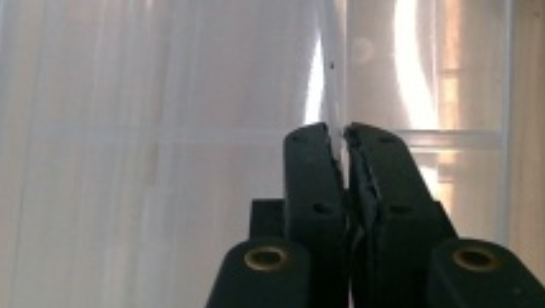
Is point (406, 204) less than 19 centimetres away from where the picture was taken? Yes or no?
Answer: Yes
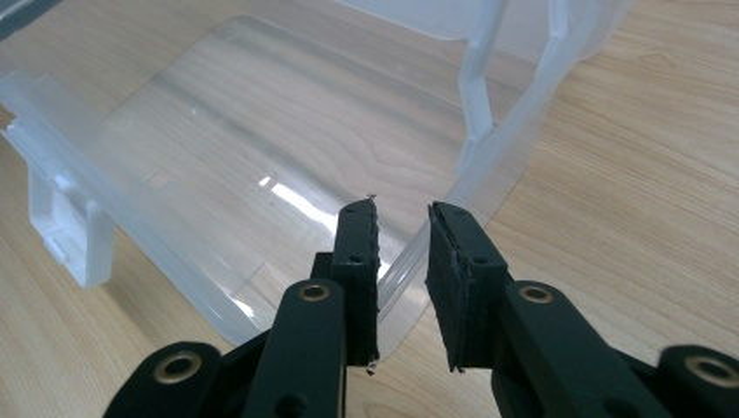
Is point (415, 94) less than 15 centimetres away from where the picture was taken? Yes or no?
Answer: No
